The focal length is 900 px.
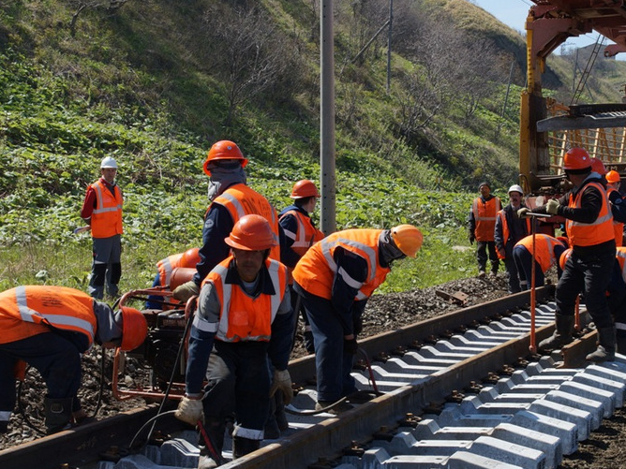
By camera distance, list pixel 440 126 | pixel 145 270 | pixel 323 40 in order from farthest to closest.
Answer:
pixel 440 126
pixel 145 270
pixel 323 40

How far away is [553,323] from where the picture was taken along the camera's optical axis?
9.85 m

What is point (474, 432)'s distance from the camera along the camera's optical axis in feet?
18.7

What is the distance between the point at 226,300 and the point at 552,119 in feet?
33.7

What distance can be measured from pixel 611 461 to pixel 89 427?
316 cm

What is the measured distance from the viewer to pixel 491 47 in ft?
221

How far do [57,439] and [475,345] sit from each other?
502cm

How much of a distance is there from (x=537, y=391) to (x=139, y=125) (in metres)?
18.6

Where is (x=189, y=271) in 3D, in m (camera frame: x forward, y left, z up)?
(6.62, 0.91, -0.28)

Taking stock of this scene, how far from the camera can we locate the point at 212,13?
112 feet

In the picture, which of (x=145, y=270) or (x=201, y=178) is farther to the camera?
(x=201, y=178)

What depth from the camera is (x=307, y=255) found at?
6329mm

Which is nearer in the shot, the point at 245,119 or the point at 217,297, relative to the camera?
the point at 217,297

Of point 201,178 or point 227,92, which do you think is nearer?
point 201,178

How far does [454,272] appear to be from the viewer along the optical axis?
15.0m

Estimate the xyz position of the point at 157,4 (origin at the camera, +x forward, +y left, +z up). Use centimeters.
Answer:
(3340, 570, 847)

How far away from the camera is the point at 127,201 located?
16652mm

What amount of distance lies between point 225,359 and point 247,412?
34 centimetres

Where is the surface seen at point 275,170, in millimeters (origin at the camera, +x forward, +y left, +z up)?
(24159, 991, 1707)

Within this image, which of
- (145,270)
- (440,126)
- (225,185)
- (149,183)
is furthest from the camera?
(440,126)

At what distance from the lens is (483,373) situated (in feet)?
24.8

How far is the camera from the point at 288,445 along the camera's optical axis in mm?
5022

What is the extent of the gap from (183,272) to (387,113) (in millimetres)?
30297
